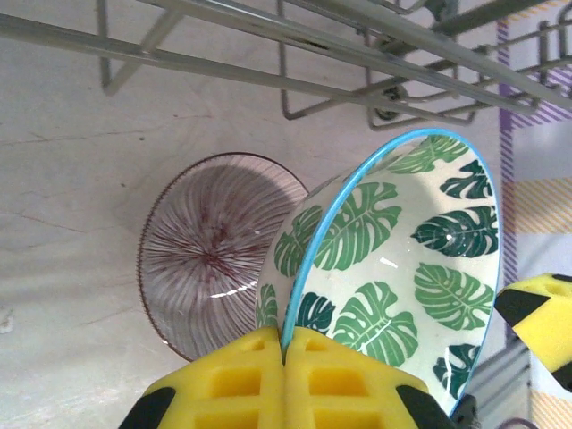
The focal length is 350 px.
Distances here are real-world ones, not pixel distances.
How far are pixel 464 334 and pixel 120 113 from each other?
0.212 m

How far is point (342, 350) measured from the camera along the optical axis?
76 mm

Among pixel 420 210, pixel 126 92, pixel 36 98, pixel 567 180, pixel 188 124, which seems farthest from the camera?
pixel 567 180

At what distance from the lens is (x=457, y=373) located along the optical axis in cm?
15.2

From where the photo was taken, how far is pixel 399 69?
0.438ft

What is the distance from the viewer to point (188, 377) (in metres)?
0.066

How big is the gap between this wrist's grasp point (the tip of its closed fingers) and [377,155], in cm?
5.6

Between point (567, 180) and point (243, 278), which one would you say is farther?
point (567, 180)

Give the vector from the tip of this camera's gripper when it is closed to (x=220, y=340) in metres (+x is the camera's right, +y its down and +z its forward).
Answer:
(-0.035, 0.036, 0.107)

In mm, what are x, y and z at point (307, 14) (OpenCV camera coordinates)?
(21, -165, 286)

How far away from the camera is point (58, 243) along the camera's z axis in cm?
18.0

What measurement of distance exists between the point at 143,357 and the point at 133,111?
14.5cm

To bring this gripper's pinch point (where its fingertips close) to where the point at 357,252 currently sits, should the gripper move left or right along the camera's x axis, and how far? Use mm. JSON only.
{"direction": "right", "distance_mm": 34}

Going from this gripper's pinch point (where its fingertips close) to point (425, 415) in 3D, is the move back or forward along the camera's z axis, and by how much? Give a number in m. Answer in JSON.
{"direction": "back", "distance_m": 0.039}

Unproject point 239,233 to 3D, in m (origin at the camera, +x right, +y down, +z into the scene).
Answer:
(-0.027, 0.012, 0.230)

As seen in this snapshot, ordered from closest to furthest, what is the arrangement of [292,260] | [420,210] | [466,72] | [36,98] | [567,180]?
[292,260]
[420,210]
[36,98]
[466,72]
[567,180]

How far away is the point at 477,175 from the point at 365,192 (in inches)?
1.68

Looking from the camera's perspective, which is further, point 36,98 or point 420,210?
point 36,98

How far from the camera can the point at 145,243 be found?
0.534ft

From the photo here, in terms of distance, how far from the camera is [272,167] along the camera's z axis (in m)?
0.196

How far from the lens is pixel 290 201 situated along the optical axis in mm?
213

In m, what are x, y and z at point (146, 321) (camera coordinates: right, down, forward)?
(-0.079, 0.062, 0.206)

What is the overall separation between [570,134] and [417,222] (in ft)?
1.780

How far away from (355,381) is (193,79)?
0.694ft

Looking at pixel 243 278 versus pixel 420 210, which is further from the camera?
pixel 243 278

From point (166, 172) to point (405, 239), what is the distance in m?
0.143

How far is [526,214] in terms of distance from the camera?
57.7 centimetres
